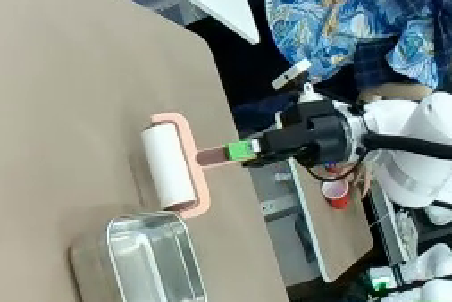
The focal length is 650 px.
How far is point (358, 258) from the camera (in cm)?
251.5
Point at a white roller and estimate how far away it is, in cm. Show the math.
Pixel: (159, 140)
Opposite edges: (157, 126), (179, 207)
Apparent size = √((179 - 157)² + (207 - 126)²) = 84 px
Real size ≈ 10.0 cm
Distance = focal length × real size / apparent size = 650 × 10.0 / 84 = 77.4 cm
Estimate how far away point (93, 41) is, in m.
0.82
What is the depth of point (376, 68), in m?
1.99
